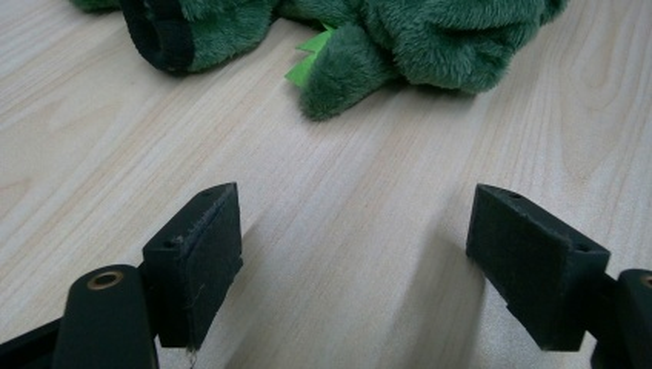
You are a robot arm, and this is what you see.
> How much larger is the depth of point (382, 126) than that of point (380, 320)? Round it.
3 cm
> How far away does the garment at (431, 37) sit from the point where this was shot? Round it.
11 cm
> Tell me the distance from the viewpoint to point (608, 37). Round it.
16 cm
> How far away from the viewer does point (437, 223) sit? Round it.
11 cm
